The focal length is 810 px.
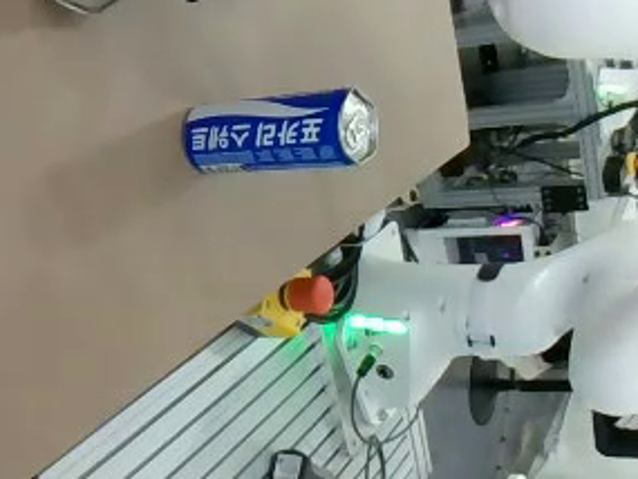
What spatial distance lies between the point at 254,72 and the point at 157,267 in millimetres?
194

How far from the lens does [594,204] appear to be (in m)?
2.664

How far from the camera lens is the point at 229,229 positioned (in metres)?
0.623

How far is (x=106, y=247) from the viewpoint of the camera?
1.681 feet

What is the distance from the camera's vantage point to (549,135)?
261.0 centimetres

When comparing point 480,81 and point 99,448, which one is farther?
point 480,81

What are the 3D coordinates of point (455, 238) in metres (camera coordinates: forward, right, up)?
(3.326, 0.567, 0.010)

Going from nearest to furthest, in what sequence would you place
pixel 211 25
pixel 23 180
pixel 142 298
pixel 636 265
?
pixel 23 180
pixel 142 298
pixel 211 25
pixel 636 265

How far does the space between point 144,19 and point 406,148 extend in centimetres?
42.6

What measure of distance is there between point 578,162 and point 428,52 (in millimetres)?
1818

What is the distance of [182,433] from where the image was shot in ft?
2.491

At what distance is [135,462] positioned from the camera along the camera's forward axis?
700mm

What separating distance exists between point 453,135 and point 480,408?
2.791 metres

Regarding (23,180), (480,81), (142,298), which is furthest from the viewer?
(480,81)

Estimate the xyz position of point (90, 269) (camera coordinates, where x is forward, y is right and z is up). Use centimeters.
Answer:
(49.9, -14.5, -1.8)

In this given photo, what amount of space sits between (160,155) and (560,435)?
154.53 inches

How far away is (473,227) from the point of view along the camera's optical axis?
10.609 ft

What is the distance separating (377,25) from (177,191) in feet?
1.223

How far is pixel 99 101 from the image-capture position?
50.6 cm

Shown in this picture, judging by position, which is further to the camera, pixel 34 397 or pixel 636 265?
pixel 636 265

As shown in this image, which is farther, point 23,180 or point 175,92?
point 175,92

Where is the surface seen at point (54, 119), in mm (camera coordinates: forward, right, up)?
(473, -160, 75)

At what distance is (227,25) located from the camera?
62.2 cm
